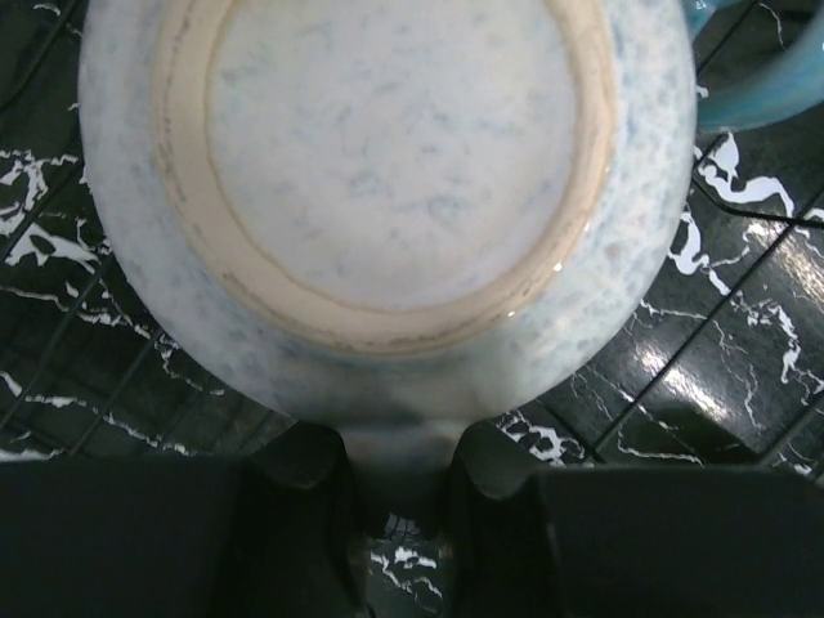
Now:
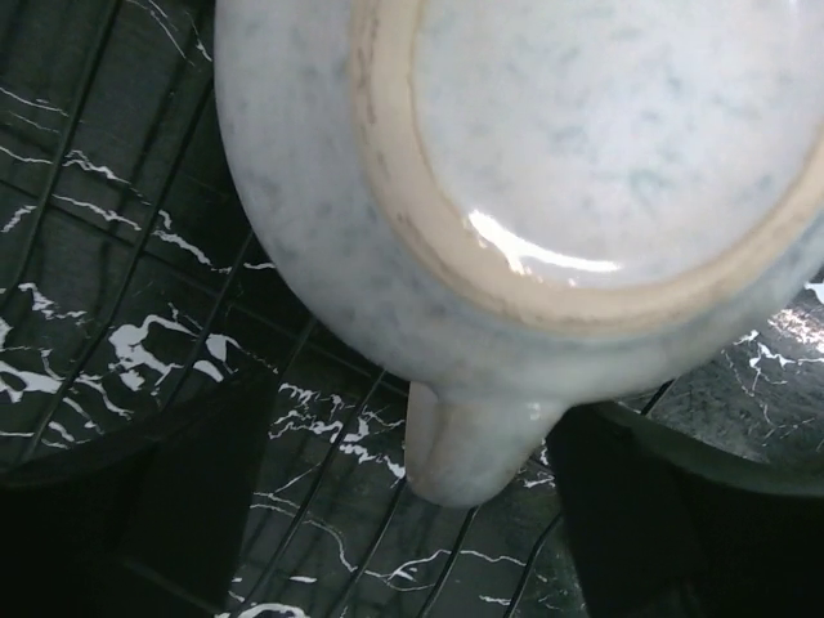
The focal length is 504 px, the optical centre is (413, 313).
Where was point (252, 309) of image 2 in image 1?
hidden
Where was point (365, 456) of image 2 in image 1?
hidden
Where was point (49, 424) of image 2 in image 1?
[67, 289]
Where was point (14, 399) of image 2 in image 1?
[39, 262]
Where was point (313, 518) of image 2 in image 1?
hidden
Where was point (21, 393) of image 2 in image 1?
[47, 257]
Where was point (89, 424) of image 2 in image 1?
[105, 294]
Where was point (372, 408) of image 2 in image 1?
hidden
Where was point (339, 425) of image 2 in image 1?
hidden
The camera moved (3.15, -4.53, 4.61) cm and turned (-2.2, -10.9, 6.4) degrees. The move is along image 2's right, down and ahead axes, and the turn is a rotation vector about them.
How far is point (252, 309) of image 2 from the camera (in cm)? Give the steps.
Match in image 1: hidden, so can't triangulate
Estimated depth ≈ 17.1 cm
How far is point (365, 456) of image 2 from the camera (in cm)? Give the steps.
Match in image 1: hidden, so can't triangulate
Estimated depth ≈ 19.1 cm
